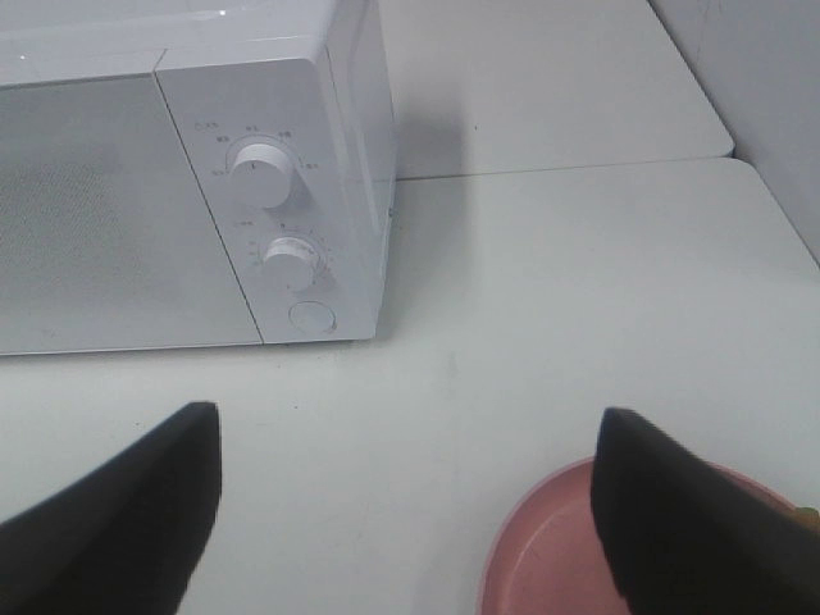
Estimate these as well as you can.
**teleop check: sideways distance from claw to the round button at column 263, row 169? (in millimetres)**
Left 82 mm

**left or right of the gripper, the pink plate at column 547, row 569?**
Right

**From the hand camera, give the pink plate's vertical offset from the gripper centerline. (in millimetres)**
Down 216 mm

